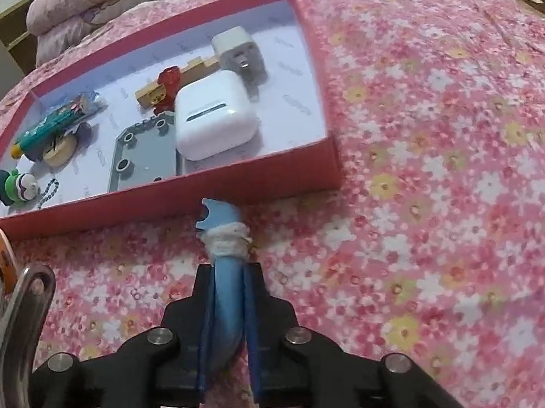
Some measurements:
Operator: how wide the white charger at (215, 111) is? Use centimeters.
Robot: 4.0cm or so.
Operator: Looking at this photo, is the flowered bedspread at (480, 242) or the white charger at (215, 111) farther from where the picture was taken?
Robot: That's the white charger.
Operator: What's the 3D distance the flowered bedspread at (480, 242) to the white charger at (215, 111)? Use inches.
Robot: Around 5.2in.
